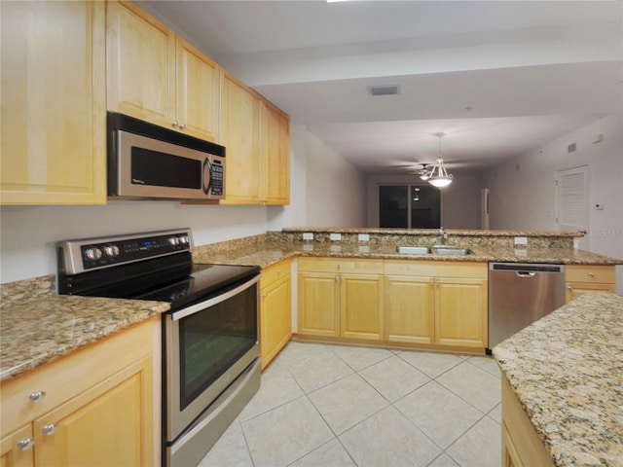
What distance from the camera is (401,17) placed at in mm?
2074

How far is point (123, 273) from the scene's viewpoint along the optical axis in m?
1.72

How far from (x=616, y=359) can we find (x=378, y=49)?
226 centimetres

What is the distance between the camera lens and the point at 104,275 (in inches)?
63.7

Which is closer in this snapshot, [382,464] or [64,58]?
[64,58]

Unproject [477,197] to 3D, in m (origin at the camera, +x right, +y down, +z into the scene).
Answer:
(5.03, -1.11, 10.00)

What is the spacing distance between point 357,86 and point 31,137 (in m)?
2.11

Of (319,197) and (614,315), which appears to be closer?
(614,315)

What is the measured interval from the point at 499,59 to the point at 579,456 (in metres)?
2.41

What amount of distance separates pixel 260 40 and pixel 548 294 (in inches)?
117

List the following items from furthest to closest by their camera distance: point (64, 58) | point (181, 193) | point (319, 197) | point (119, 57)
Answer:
1. point (319, 197)
2. point (181, 193)
3. point (119, 57)
4. point (64, 58)

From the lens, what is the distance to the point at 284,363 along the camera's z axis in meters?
2.70

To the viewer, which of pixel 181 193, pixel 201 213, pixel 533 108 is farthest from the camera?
pixel 533 108

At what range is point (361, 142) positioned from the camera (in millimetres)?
5672

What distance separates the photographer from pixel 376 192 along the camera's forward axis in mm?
10508

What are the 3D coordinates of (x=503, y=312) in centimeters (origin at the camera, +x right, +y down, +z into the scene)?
(160, 66, 275)

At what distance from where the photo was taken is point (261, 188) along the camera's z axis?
9.50 ft

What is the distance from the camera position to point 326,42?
94.7 inches

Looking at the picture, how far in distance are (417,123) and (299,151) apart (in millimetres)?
1674

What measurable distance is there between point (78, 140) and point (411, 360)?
2.69 m

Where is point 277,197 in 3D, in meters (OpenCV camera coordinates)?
(-0.33, -0.35, 3.24)

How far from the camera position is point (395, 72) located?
2.35 metres

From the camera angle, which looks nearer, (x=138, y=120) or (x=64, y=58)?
(x=64, y=58)
